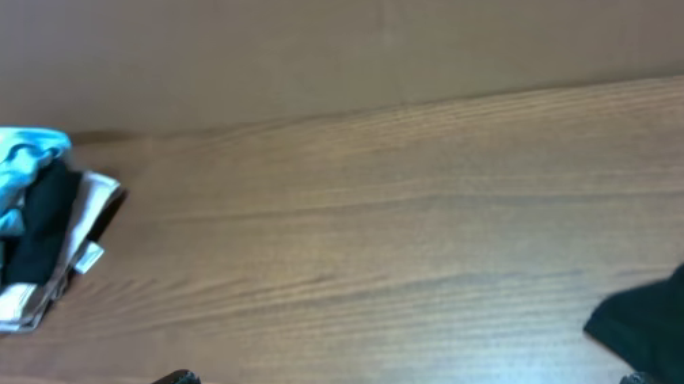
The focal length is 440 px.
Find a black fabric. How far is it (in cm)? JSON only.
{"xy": [52, 193], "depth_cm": 54.9}
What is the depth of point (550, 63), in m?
0.531
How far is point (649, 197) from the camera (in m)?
0.456
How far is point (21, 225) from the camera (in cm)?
52.4
